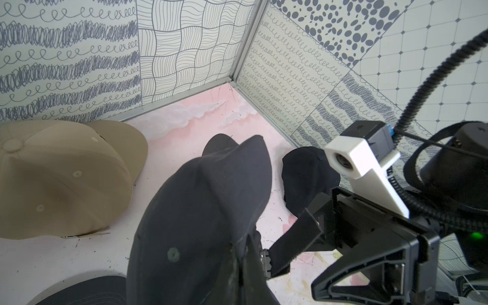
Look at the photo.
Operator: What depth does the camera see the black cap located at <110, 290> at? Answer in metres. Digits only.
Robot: 0.252
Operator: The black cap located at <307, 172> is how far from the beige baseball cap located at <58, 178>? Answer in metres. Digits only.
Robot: 0.473
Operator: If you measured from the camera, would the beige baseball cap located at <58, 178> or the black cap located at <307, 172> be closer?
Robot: beige baseball cap
